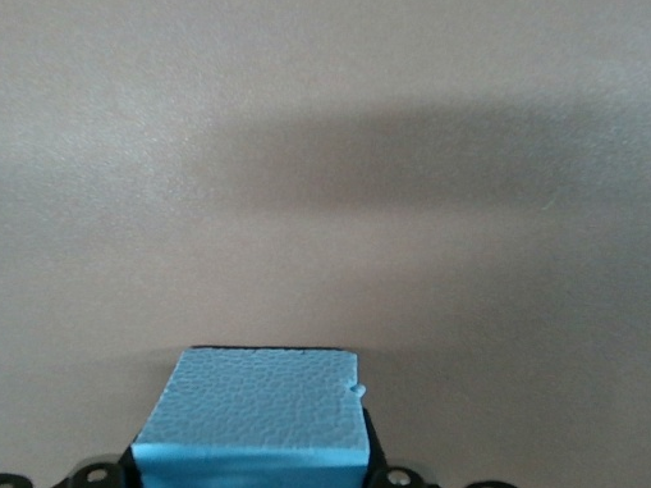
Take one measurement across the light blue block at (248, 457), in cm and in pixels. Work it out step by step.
True size ~ 5.6 cm
Edge pixels: (134, 457), (367, 457)
Size in the image = 367 - 134 = 233 px
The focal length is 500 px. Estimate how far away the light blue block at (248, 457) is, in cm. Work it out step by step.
Depth = focal length * true size / size in the image = 500 * 5.6 / 233 = 12.0 cm
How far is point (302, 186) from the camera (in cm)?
15.7
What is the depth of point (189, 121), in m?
0.154
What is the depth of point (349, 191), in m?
0.156
